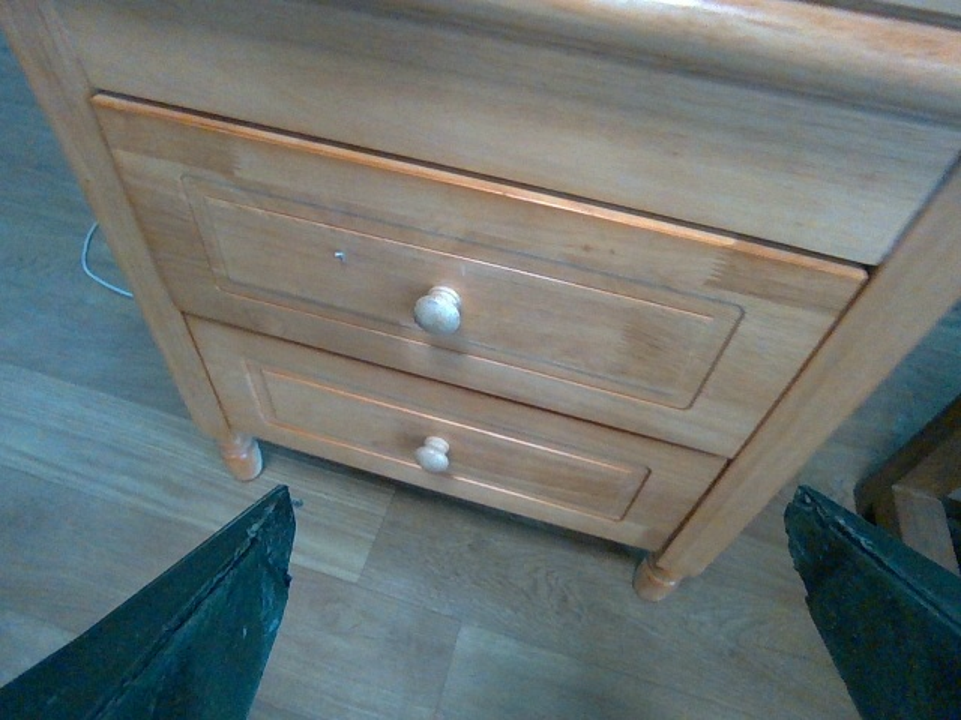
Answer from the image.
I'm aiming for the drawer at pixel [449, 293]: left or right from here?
Left, judging by the image.
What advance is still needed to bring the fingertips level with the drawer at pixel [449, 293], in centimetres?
Roughly 21.7 cm.
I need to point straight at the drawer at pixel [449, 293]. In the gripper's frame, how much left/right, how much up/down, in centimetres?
Move 2.5 cm to the left and 5.5 cm down.
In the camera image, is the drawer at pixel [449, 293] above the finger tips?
Yes.
